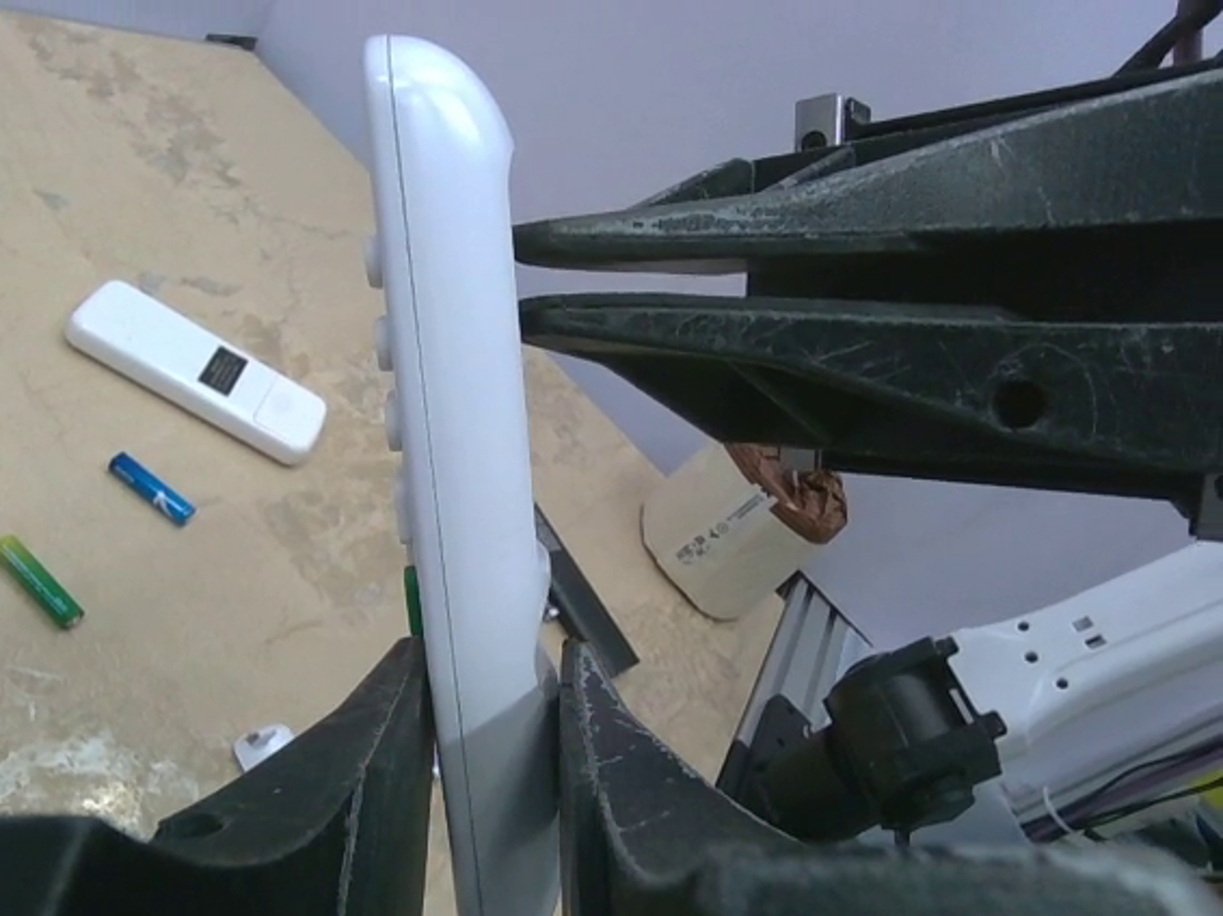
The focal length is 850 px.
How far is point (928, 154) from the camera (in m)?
0.125
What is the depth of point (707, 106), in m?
0.672
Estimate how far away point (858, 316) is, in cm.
12.9
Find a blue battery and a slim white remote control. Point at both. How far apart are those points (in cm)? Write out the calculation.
Blue battery: pixel (150, 487), depth: about 38.9 cm
Slim white remote control: pixel (122, 325), depth: about 42.8 cm
Offset across the image: about 9.1 cm
Depth offset = 42.8 - 38.9 = 3.9 cm
Total distance = sqrt(offset across the image^2 + depth offset^2) = sqrt(9.1^2 + 3.9^2) = 9.9 cm
